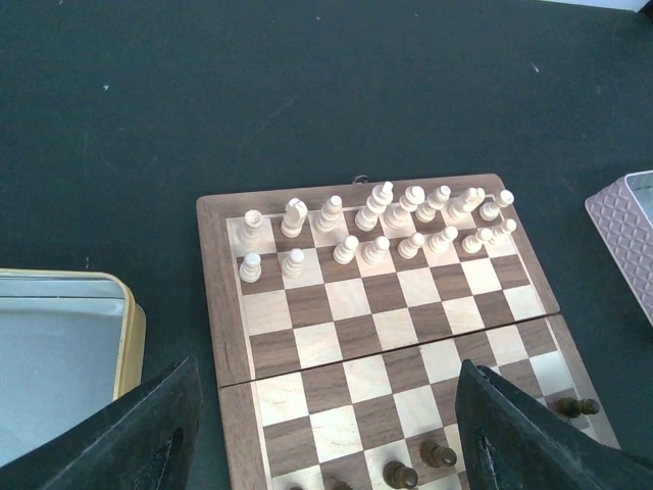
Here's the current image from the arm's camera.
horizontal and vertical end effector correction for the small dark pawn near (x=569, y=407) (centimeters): 18.1 to the right, then 16.8 down
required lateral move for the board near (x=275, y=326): left
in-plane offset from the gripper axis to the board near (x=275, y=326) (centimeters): 3.9 to the left, then 9.9 down
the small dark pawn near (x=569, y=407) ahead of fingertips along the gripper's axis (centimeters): 14.9
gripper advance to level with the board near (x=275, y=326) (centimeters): 15.7
